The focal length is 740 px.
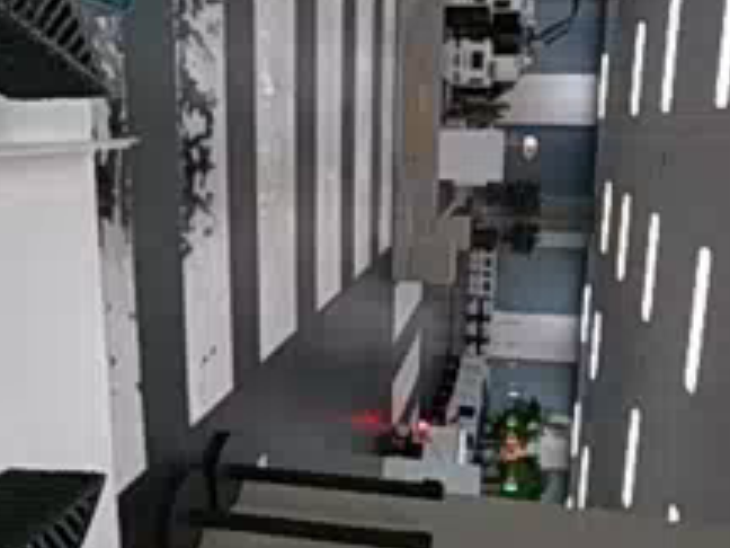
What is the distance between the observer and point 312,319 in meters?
4.156

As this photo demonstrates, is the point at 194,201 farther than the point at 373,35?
No

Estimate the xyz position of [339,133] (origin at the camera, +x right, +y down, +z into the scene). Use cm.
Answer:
(-15.7, -86.6, 454.4)

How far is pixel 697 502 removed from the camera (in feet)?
19.086

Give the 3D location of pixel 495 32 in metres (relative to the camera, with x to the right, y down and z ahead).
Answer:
(1.614, -3.005, 9.131)

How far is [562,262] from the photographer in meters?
13.722

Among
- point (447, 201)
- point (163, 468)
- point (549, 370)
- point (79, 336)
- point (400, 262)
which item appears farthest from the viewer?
point (549, 370)

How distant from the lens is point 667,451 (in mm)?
6976

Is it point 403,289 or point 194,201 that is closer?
point 194,201

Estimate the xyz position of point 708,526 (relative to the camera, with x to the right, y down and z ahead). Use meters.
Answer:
(1.378, 1.014, 2.916)

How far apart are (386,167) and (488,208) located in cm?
805.1

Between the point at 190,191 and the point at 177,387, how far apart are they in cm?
67.9

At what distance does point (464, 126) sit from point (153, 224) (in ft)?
24.446

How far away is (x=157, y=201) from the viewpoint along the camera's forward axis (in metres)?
2.309

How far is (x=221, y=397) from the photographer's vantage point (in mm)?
2914

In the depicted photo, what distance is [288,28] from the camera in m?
3.466

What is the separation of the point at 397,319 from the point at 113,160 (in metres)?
5.288

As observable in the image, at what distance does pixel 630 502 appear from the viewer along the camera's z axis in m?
8.501

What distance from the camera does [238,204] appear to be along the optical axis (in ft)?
9.718

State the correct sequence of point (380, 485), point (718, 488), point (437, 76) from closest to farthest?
point (380, 485), point (718, 488), point (437, 76)

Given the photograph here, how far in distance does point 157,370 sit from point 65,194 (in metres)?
1.859

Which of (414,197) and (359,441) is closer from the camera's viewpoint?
(359,441)

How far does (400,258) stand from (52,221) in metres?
6.229
